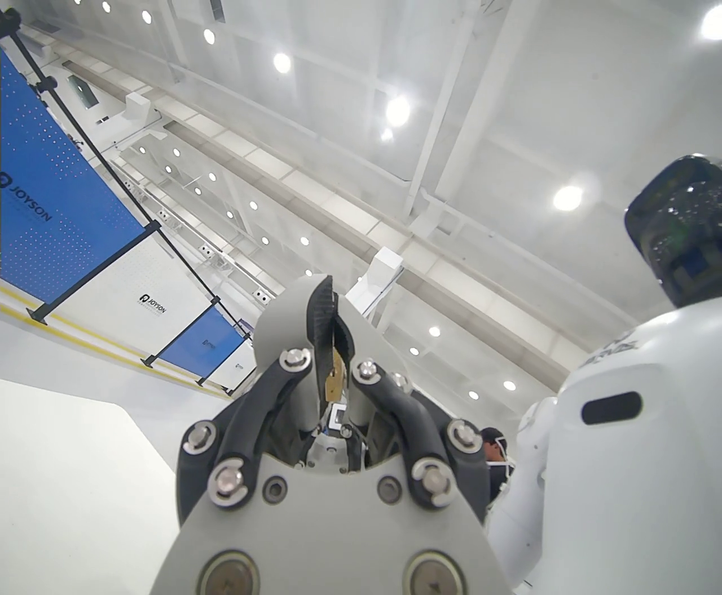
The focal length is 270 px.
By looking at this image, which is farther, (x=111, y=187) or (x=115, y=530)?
(x=111, y=187)

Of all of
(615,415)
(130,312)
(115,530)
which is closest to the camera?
(615,415)

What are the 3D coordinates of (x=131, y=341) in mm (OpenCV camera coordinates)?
(-2275, 434, 2834)

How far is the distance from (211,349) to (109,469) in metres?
4.11

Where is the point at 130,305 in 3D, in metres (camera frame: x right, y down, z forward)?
(-2.067, 0.045, 2.564)

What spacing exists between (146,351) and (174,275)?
107.4 centimetres

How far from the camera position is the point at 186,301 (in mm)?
3143

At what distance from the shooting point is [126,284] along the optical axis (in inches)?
94.27

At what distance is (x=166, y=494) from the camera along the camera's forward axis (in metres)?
0.51

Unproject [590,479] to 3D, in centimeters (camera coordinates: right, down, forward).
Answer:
(21.9, 15.8, 21.8)

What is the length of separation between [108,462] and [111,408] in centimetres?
18.8

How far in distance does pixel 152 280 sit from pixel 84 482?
2.70 meters

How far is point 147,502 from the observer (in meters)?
0.45

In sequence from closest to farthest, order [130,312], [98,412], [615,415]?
1. [615,415]
2. [98,412]
3. [130,312]

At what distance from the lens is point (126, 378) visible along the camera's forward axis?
2392mm

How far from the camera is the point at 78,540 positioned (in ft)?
0.95

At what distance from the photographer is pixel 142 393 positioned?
2.44 metres

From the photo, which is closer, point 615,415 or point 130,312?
point 615,415

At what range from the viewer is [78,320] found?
220.9 centimetres

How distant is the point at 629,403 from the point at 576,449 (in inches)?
2.64

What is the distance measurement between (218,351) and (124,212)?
283.5 centimetres

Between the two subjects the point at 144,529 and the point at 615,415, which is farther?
the point at 144,529

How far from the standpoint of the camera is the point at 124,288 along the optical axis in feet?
7.89
